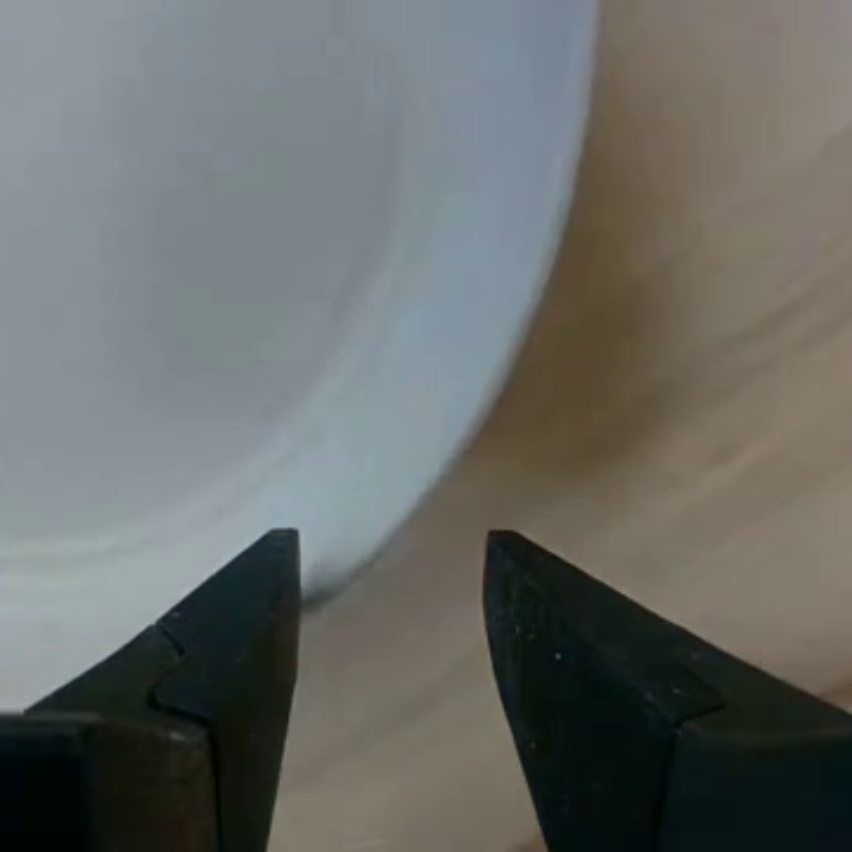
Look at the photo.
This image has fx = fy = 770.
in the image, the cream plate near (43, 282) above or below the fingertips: above
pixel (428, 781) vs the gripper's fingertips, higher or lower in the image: lower
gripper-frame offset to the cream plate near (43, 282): left 0.061 m / up 0.034 m / forward 0.039 m
